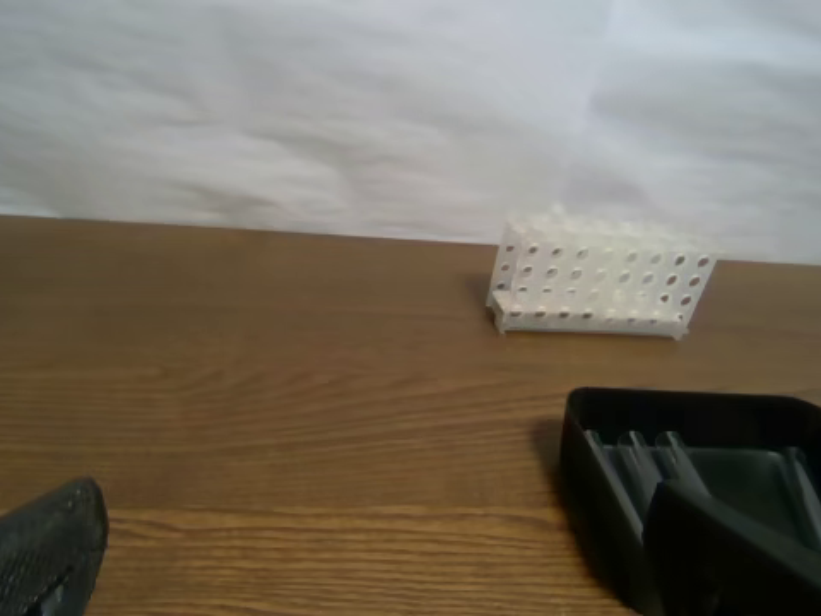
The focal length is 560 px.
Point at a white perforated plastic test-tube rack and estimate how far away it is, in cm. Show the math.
Pixel: (606, 276)
Endpoints: (494, 269), (706, 278)
Apparent size = √((706 - 494)² + (278 - 269)²) = 212 px
Actual size ≈ 18.5 cm
Depth = focal length × actual size / apparent size = 560 × 18.5 / 212 = 48.9 cm
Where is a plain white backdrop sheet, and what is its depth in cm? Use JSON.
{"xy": [361, 118], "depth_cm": 57.7}
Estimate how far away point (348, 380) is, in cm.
40.4
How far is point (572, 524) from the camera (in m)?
0.312
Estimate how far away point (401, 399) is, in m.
0.392
